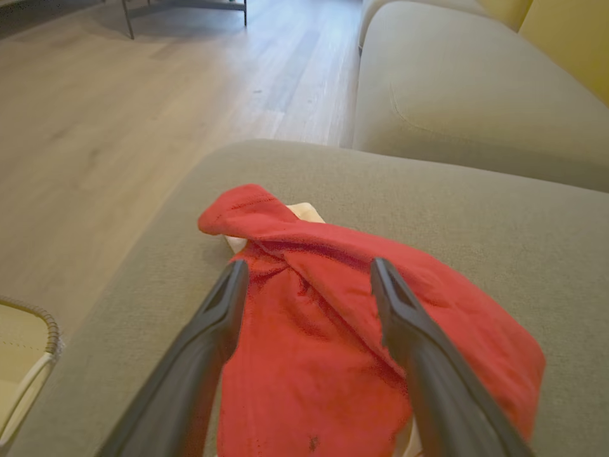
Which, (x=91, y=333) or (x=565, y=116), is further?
(x=565, y=116)

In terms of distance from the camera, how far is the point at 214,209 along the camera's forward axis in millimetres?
243

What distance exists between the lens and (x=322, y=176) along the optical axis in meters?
0.345

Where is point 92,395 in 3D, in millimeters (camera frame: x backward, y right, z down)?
(-188, -134, 105)

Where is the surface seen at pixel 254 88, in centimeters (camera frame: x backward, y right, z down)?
(-135.9, -21.2, -60.0)

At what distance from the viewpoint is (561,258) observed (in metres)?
0.275

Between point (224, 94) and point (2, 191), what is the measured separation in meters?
0.809

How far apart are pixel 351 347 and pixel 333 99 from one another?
4.443 ft

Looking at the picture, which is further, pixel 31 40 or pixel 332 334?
pixel 31 40

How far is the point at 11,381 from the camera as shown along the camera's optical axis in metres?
0.486

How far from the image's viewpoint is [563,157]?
0.522 meters

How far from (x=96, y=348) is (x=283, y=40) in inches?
79.77

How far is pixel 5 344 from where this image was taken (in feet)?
1.681

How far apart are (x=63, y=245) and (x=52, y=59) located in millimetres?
1177

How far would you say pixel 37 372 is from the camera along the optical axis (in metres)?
0.374

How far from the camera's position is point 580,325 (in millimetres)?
224

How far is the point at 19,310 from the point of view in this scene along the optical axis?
428mm

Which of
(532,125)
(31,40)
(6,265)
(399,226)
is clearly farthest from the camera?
(31,40)

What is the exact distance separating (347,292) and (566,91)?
33.67 inches

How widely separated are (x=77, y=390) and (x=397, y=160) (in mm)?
376

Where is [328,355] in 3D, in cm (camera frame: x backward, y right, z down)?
(-16.4, 1.3, 6.8)

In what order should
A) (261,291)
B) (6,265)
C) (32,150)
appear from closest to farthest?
(261,291), (6,265), (32,150)

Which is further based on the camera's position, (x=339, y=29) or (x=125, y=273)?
(x=339, y=29)
